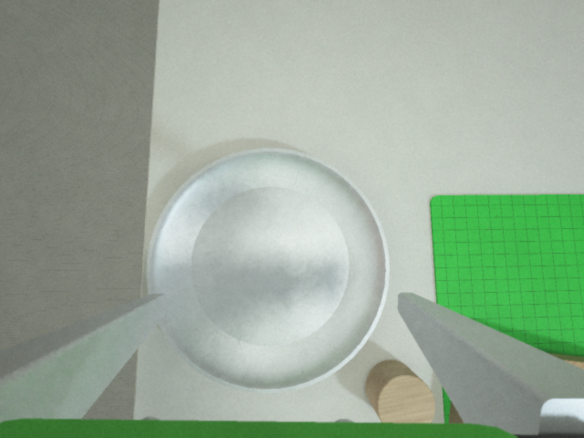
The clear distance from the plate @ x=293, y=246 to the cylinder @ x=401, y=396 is 2.6 cm.
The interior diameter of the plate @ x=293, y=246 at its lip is 19.5 cm.
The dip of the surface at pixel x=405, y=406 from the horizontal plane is 0°.
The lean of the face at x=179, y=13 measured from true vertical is 90°.
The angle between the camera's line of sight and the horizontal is 84°.
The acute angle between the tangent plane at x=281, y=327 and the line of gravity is 90°.
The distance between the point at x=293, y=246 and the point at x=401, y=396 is 14.3 cm.
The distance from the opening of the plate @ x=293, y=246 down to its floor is 1.4 cm.
